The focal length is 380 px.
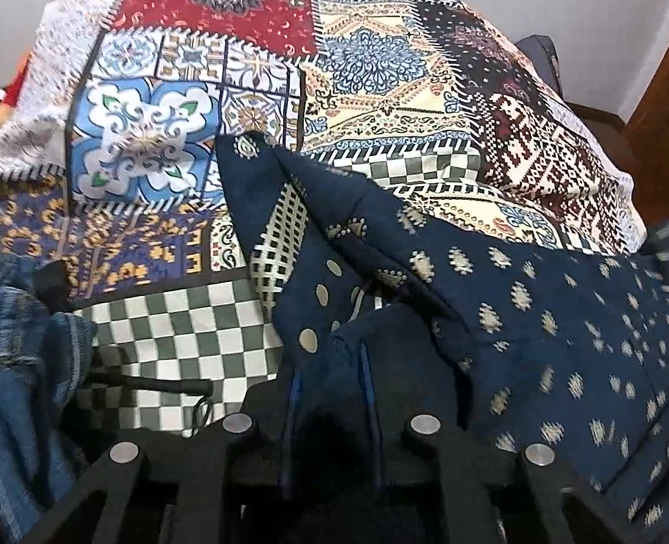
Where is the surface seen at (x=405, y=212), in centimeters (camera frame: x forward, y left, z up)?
(17.3, -3.3, 2.8)

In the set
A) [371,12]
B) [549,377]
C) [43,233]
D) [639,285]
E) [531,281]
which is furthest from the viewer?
[371,12]

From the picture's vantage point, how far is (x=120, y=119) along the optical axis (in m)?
0.258

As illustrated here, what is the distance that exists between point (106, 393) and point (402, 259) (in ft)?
0.663

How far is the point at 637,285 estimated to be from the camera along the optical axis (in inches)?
8.09

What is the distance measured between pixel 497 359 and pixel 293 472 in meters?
0.108

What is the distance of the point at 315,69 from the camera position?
37.4 centimetres

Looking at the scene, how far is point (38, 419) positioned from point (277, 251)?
116 mm

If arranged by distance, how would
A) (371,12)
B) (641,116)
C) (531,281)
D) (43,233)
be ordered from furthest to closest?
(641,116)
(371,12)
(43,233)
(531,281)

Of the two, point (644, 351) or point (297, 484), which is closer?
point (297, 484)

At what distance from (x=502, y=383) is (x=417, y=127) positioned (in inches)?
10.11

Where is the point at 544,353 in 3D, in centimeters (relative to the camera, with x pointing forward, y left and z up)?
(14.8, -9.5, -3.8)

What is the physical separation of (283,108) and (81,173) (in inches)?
8.02

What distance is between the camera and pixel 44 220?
26.3 centimetres

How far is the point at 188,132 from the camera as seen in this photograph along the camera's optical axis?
0.291 meters

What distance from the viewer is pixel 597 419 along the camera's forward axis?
139mm

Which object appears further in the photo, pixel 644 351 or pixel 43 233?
pixel 43 233

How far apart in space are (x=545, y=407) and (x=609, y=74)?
6.723 ft

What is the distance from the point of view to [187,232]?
23.1 centimetres

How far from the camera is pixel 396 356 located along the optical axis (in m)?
0.145

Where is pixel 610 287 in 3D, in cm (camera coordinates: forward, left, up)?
(19.3, -17.8, -1.1)

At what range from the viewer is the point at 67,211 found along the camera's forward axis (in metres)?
0.275

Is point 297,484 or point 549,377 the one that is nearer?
point 297,484
